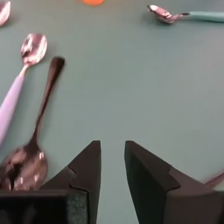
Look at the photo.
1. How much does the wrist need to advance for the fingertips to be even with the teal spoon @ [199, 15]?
About 27.8 cm
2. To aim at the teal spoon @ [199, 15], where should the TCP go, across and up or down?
Right 16.5 cm, then up 9.6 cm
